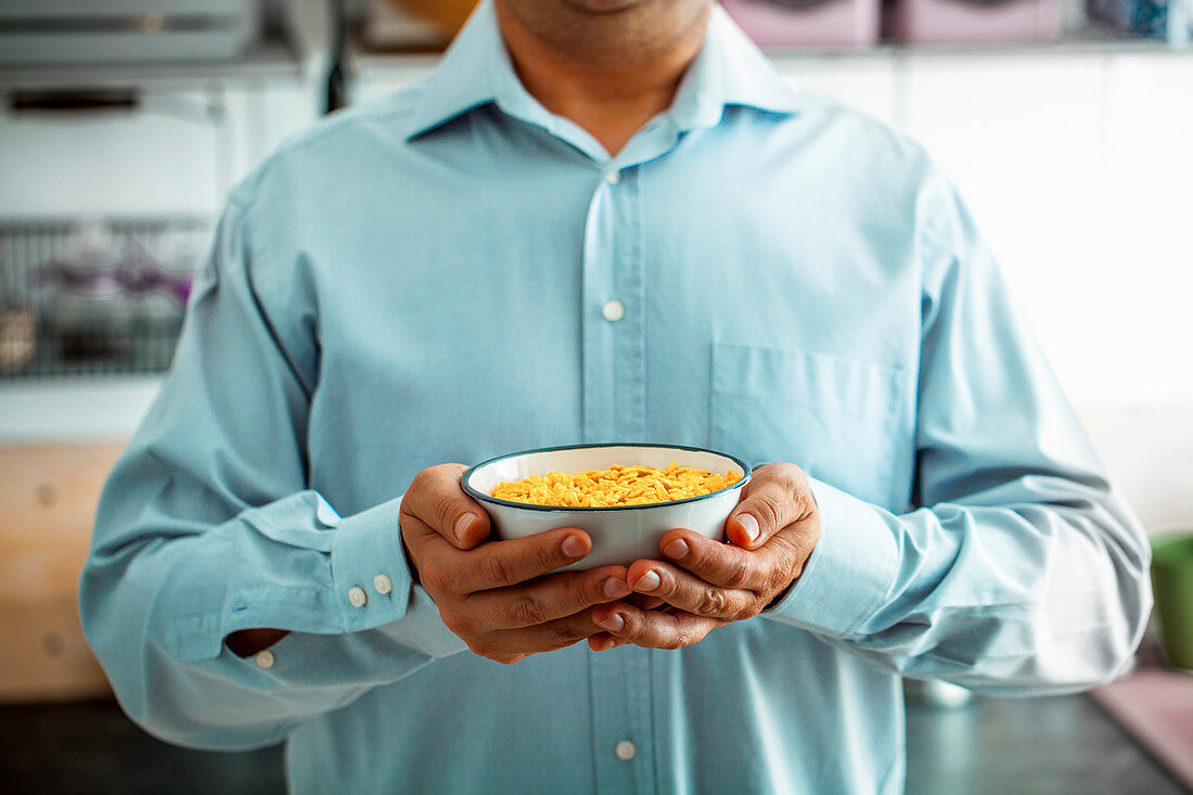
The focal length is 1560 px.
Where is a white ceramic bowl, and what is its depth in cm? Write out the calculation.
Pixel: (617, 521)
Edges: (464, 489), (736, 501)
Size in pixels = sqrt((736 - 464)^2 + (501 - 489)^2) = 272 px
Actual size ≈ 14.0 cm
Distance from the camera = focal length * actual size / size in pixels = 1560 * 14.0 / 272 = 80.3 cm
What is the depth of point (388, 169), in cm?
110.8
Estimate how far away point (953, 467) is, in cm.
107.8
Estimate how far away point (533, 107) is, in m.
1.08
